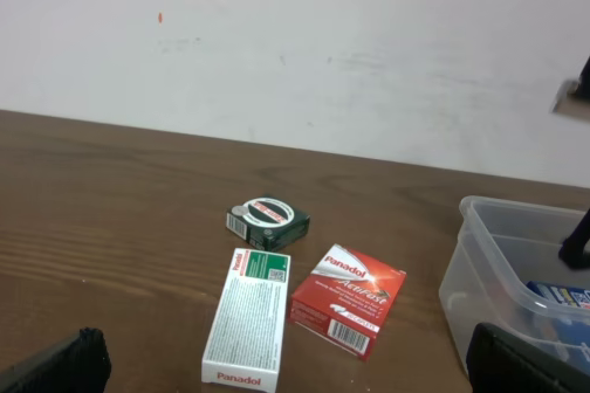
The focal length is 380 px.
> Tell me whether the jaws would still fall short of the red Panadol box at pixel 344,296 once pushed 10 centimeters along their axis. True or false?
True.
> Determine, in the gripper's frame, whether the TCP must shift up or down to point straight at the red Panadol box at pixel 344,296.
It's down in the gripper's frame.
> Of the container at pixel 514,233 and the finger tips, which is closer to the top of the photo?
The container at pixel 514,233 is nearer the top of the photo than the finger tips.
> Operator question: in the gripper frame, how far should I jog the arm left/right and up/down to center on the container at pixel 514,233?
It's 20.5 centimeters to the right and 8.9 centimeters down.
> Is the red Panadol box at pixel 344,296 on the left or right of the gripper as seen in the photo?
Right, as far as I can tell.
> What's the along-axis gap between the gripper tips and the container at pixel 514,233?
Approximately 21.7 centimeters.
